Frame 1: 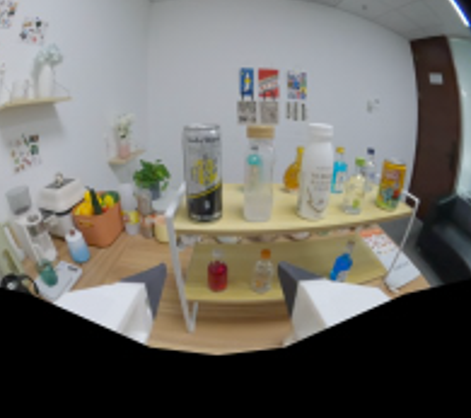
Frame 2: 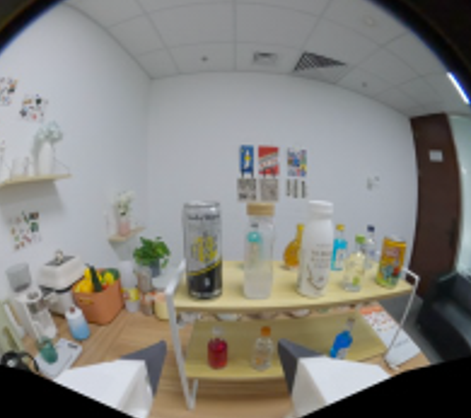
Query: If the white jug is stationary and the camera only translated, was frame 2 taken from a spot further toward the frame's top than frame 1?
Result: Yes.
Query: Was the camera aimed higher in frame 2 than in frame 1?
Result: Yes.
